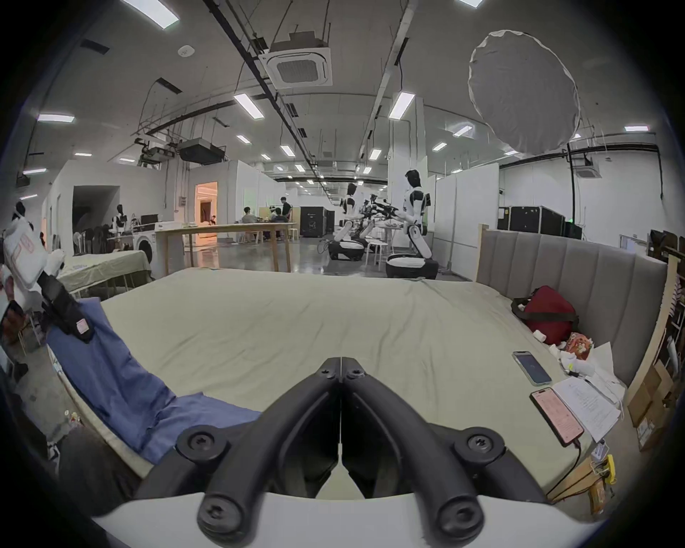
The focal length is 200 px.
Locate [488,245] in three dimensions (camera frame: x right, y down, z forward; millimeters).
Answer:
(865, -171, 999)

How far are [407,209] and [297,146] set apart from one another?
6.406m

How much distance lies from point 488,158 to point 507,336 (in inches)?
361.96

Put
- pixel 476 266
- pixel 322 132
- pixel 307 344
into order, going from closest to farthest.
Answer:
pixel 307 344
pixel 476 266
pixel 322 132

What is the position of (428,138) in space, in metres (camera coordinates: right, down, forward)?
(3.079, -4.885, 5.819)

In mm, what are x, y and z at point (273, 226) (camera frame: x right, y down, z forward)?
(-686, -470, 1892)

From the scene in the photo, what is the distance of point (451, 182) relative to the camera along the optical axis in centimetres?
302.5

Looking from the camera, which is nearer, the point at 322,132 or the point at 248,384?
the point at 248,384

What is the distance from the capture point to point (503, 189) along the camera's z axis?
589.4 cm

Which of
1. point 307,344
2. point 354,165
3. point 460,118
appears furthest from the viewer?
point 354,165

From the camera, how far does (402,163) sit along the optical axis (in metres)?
5.269

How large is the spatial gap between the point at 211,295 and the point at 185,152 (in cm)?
697.0

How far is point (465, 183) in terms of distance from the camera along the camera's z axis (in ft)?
8.680

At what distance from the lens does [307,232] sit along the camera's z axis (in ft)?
23.673

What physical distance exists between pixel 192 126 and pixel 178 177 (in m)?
1.938

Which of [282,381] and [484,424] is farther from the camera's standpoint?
[282,381]

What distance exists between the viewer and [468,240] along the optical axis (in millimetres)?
2719

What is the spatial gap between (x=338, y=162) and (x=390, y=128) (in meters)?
2.762

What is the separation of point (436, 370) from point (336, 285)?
2.190 feet

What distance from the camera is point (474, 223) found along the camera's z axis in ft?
8.352

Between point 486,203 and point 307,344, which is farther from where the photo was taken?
point 486,203

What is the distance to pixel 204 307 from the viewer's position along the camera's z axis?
0.638 metres

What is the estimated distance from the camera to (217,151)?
520.7 cm
